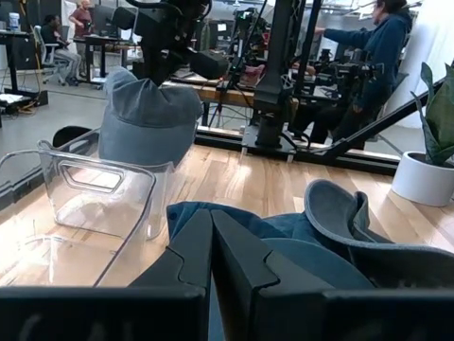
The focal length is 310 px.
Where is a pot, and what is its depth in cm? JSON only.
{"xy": [425, 183], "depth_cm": 56.4}
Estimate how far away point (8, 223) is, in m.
0.388
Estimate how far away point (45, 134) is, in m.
3.382
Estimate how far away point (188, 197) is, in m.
0.504
